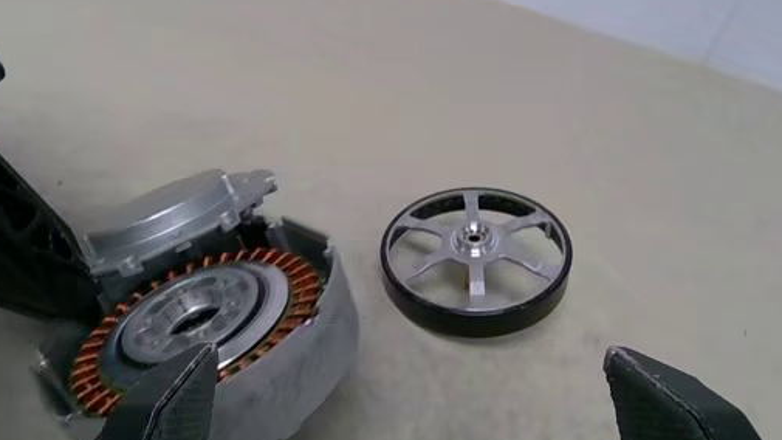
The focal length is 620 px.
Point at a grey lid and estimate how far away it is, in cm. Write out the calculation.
Position in the image: (166, 219)
Opposite edges: (86, 258), (272, 172)
Span in the image = √((272 − 86)² + (258 − 172)²) = 205 px
Physical span ≈ 6.7 cm
Distance = focal length × physical span ÷ span in the image = 620 × 6.7 ÷ 205 = 20.3 cm
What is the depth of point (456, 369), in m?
0.24
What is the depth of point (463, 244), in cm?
26.1
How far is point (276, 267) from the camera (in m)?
0.18
